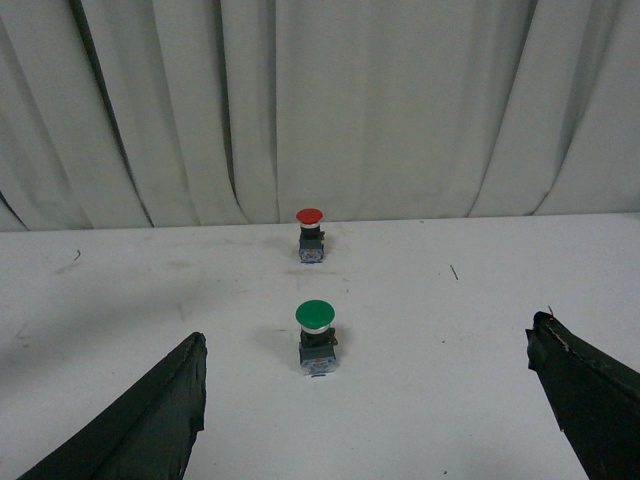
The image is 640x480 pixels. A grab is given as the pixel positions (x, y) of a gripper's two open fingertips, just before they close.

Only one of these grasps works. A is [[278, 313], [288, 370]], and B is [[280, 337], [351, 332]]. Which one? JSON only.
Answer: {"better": "B", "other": "slips"}

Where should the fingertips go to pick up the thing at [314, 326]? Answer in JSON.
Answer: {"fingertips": [[287, 336], [344, 333]]}

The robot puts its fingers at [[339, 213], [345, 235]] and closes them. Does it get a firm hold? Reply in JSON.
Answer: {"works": false, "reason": "misses"}

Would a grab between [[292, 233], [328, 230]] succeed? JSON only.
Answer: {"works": true}

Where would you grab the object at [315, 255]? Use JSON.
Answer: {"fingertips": [[287, 237], [333, 228]]}

